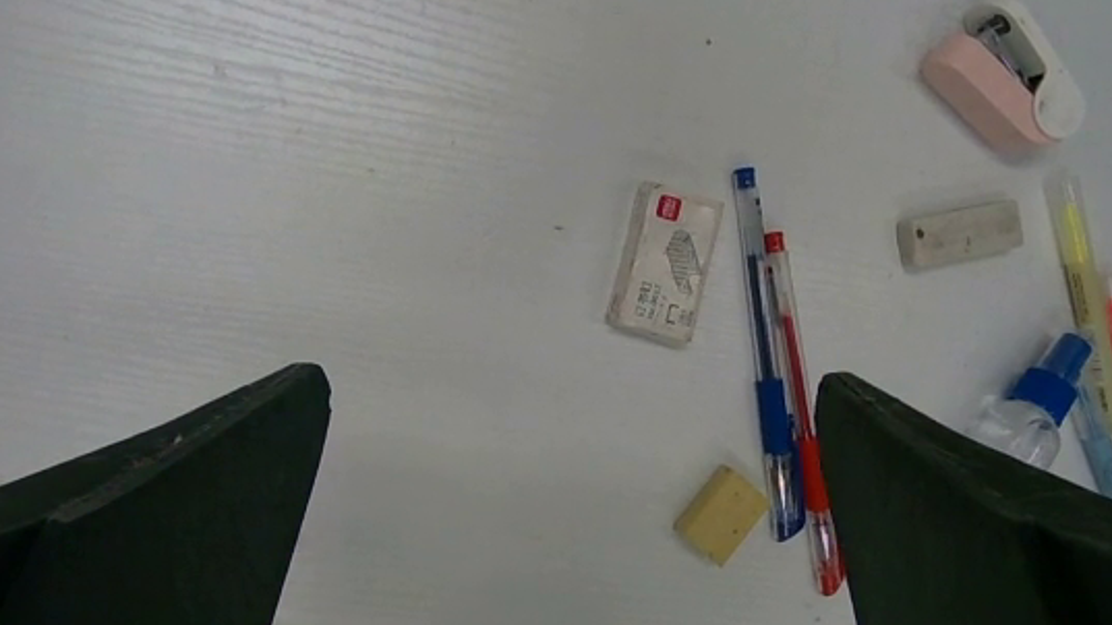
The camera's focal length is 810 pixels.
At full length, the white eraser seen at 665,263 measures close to 2.1 in.
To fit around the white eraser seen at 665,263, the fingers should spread 1.2 in.
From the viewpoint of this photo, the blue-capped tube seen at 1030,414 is 13.1 in away.
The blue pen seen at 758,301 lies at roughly 12.6 in from the camera.
